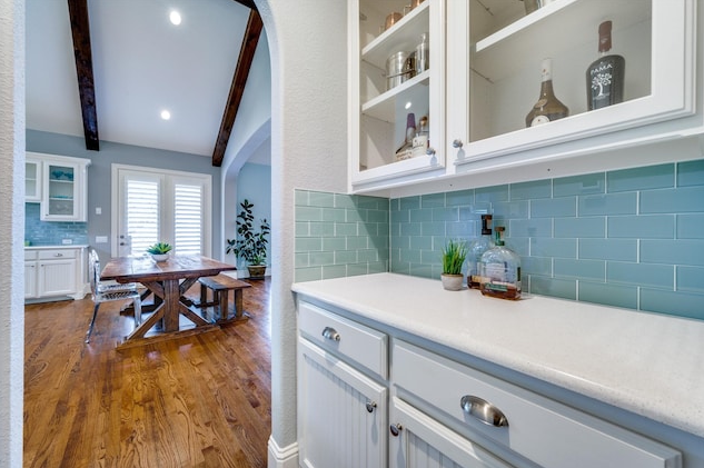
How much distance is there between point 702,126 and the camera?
0.58 m

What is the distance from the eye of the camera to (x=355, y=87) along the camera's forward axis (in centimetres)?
138

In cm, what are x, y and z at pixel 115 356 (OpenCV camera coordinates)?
(-206, 107, 245)

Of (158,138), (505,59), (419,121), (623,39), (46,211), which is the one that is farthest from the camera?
(158,138)

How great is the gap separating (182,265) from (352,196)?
2748 millimetres

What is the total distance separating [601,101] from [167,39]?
4909 millimetres

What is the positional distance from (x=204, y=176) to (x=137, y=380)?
15.4 ft

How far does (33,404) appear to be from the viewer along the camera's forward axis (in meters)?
1.74

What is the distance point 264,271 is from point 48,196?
367cm

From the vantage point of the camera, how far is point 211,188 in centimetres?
598

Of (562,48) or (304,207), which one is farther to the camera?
(304,207)

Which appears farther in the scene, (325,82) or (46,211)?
(46,211)

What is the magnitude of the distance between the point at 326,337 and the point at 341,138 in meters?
0.93

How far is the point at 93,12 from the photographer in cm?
347

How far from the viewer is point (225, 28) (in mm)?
3817

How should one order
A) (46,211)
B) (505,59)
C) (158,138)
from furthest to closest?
(158,138)
(46,211)
(505,59)

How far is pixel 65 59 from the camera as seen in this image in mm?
3826

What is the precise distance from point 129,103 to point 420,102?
209 inches

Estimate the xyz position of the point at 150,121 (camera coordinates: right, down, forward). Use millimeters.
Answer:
(-3458, -1931, 4846)

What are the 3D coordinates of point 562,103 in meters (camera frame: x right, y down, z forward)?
(0.64, -0.39, 0.86)

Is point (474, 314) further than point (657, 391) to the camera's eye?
Yes

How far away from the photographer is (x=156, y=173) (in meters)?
5.35

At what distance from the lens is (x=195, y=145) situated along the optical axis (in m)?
5.60
